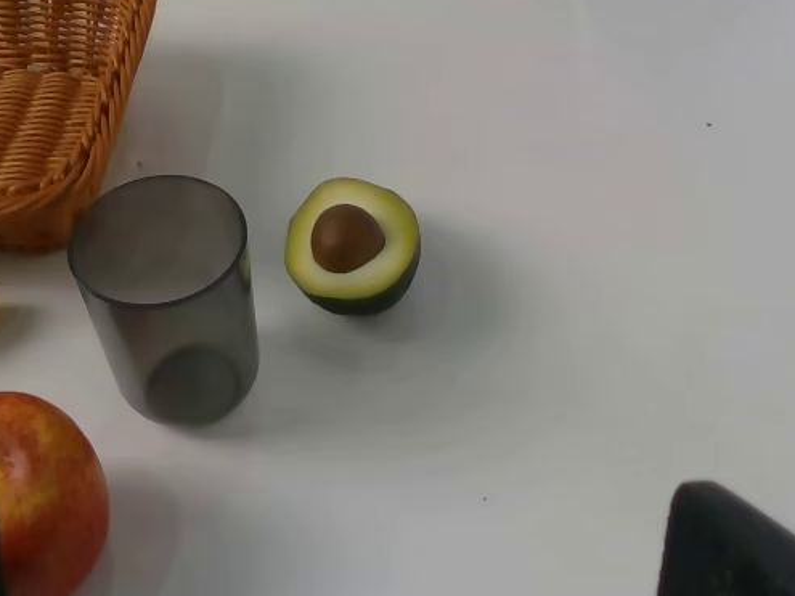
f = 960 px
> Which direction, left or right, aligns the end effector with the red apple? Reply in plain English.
Left, no doubt.
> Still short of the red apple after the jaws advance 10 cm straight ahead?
yes
